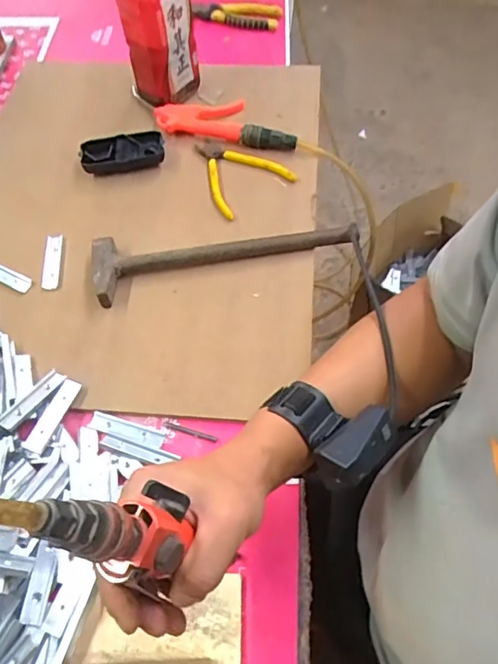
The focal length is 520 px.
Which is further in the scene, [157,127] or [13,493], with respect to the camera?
[157,127]

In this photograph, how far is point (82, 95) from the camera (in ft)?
2.430

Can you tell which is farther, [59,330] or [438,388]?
[59,330]

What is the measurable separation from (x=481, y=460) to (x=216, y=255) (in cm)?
37.0

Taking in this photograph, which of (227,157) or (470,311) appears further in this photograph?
(227,157)

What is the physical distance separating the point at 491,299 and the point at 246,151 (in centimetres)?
44.2

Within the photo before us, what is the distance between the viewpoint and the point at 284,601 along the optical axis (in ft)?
1.443

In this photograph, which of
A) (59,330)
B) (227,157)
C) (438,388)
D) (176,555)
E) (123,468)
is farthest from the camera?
(227,157)

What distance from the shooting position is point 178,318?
0.583 metres

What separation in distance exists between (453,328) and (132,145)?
0.474m

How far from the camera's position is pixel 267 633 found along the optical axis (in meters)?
0.425

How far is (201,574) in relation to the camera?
296mm

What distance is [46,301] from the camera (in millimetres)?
592

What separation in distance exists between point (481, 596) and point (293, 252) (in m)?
0.400

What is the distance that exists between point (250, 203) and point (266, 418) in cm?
33.9

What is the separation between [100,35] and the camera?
84.9cm

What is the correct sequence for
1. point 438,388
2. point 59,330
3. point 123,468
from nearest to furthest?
point 438,388 → point 123,468 → point 59,330

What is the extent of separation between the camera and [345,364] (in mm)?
427

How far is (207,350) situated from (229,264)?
110 mm

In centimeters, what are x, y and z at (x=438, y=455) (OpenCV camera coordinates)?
(14.1, 9.2, 38.8)

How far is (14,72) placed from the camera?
0.809 m

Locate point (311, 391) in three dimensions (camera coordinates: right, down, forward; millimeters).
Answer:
(48, 46, 398)

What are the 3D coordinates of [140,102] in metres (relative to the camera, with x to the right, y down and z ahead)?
(-0.151, -0.321, 0.732)
